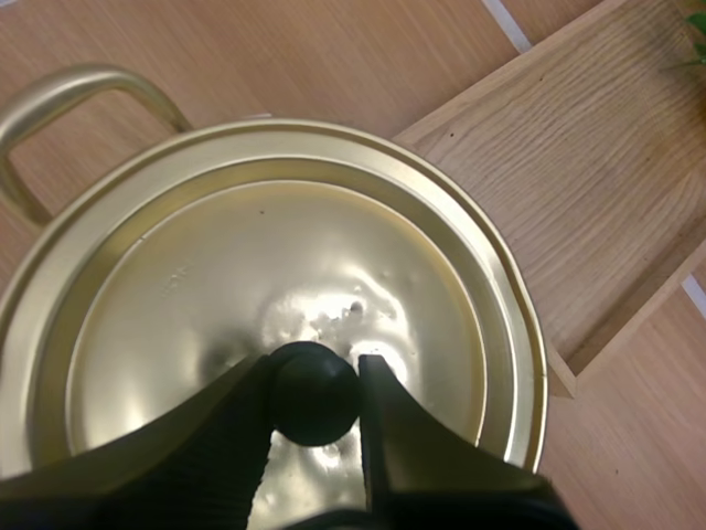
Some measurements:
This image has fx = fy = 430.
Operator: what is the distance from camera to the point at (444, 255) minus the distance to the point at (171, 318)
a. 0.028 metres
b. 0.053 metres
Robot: a.
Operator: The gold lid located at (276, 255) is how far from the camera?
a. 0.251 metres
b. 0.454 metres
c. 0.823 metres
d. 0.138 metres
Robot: d.
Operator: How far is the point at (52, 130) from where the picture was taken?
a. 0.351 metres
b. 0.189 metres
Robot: b.
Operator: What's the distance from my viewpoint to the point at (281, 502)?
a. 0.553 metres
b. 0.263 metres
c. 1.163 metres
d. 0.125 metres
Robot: d.
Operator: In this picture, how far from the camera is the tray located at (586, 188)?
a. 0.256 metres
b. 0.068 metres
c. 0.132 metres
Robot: a.
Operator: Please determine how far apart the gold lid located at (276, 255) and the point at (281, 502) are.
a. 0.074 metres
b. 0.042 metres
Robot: a.
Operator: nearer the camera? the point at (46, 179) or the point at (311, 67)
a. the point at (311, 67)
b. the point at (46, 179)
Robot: b.
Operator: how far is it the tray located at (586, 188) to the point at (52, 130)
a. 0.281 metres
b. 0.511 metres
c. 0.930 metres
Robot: a.
